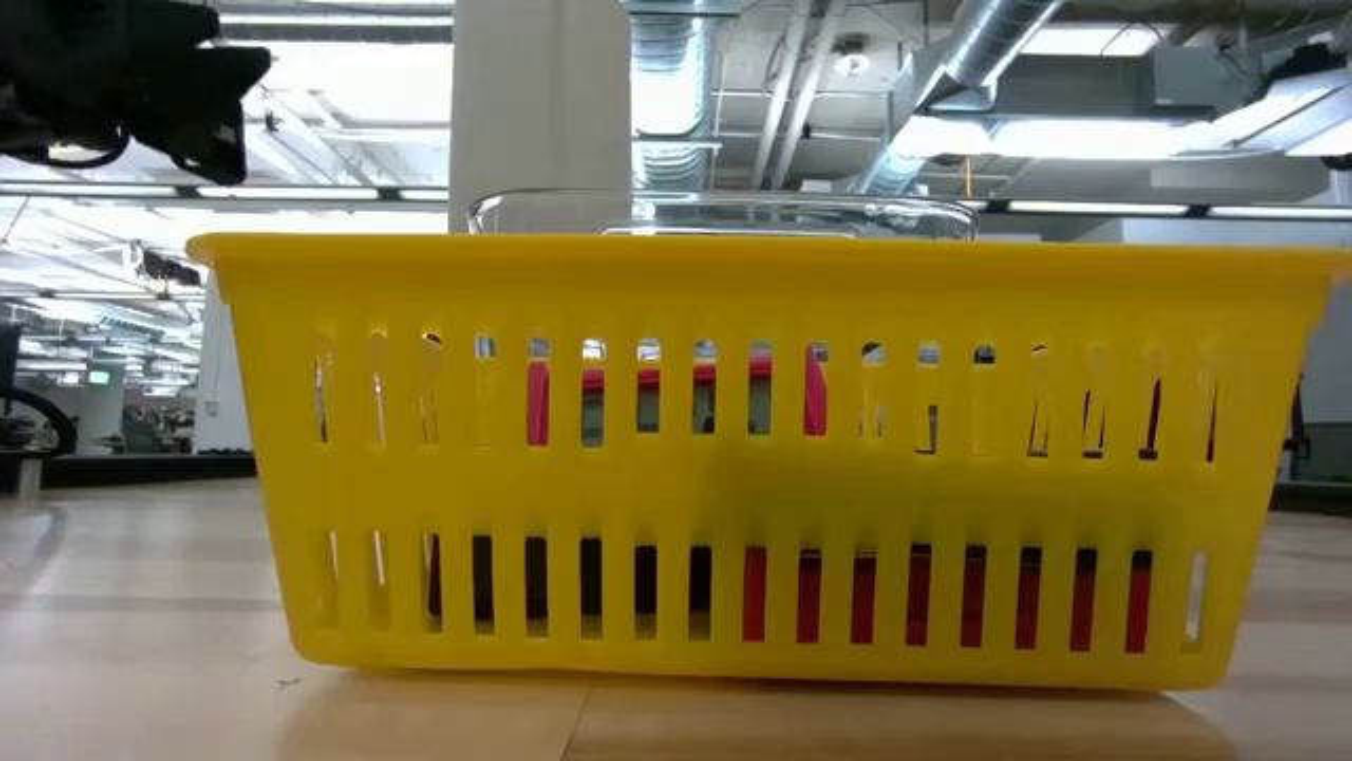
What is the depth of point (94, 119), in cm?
34.7
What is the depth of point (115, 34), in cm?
30.0
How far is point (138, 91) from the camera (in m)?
0.355
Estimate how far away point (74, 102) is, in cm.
30.7
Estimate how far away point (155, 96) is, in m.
0.353
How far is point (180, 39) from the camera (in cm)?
30.3
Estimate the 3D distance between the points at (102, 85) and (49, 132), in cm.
5.7
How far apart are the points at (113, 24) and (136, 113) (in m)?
0.070
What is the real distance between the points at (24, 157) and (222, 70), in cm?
12.0
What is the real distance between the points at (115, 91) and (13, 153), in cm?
5.9
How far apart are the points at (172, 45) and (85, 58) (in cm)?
3.4
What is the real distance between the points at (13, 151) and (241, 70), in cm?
12.7
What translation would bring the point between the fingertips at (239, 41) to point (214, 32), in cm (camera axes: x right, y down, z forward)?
-0.1, 0.4, -1.7
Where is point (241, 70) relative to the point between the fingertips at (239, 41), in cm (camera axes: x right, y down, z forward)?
-0.9, 0.7, 1.6
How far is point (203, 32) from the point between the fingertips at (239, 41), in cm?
2.0
